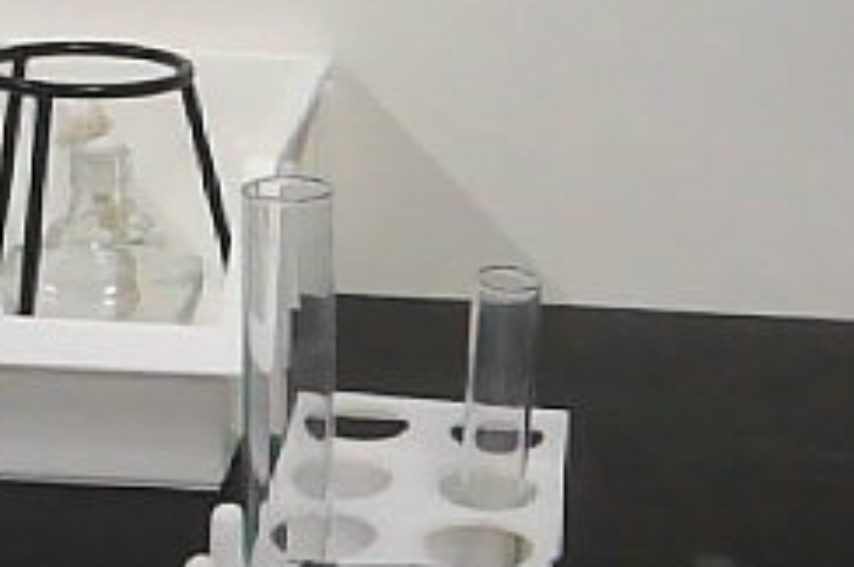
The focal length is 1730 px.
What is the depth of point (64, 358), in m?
0.56
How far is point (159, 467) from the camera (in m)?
0.60
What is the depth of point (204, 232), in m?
0.70
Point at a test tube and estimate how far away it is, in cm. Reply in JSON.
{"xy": [488, 477], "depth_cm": 40.4}
